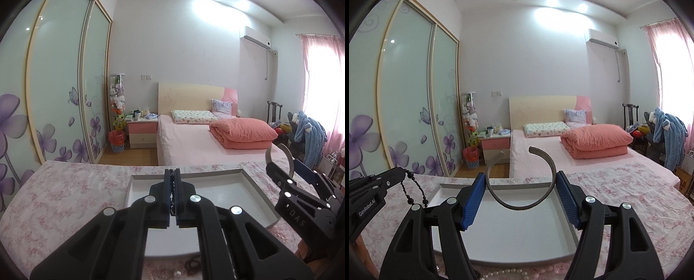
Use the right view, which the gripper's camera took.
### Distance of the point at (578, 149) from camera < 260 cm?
yes

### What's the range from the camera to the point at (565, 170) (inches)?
about 39.1 in

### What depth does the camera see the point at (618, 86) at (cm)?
about 213.7 cm

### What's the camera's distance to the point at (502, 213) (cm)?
about 26.4 cm

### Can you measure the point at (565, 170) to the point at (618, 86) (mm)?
about 2529 mm

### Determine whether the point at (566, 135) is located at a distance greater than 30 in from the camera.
yes

